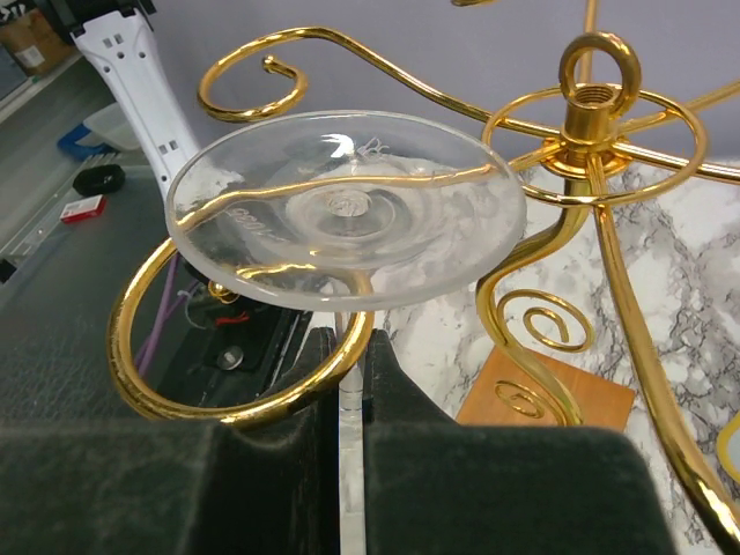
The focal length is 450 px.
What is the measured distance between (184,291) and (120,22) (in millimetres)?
309

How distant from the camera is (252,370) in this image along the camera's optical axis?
1.597 feet

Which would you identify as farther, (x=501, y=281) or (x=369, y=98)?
(x=369, y=98)

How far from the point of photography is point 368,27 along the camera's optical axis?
55.6 centimetres

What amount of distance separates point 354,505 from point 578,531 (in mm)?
391

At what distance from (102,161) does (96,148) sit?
1.750m

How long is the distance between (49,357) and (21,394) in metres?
0.051

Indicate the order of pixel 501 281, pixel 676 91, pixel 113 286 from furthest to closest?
pixel 113 286 → pixel 676 91 → pixel 501 281

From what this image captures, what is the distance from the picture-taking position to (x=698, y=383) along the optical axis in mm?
380

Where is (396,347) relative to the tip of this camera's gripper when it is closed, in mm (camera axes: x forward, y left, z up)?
(321, -29, -49)

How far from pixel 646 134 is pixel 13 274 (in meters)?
0.944

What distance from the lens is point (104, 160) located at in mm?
895

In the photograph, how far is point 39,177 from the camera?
2309 millimetres

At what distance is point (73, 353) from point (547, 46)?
689mm

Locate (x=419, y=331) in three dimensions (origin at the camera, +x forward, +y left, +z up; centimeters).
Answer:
(47.6, -4.8, -5.3)

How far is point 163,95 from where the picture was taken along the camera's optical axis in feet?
1.373

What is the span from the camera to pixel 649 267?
46.3cm

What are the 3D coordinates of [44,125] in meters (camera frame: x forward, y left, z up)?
(2.313, 1.701, 0.803)

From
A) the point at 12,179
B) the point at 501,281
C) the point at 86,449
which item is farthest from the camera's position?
the point at 12,179

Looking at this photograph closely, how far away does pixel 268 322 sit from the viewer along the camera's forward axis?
52.2 centimetres

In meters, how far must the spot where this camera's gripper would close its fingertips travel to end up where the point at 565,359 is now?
0.331

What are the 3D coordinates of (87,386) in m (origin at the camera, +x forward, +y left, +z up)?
(0.523, 0.334, -0.124)

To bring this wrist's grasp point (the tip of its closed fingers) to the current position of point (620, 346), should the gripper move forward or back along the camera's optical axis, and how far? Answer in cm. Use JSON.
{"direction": "forward", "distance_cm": 26.7}

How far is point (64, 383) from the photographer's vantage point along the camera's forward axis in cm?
53.5

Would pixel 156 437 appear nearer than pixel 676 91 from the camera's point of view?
Yes

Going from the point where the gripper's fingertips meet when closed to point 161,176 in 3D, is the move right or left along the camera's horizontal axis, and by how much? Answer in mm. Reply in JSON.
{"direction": "left", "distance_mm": 194}
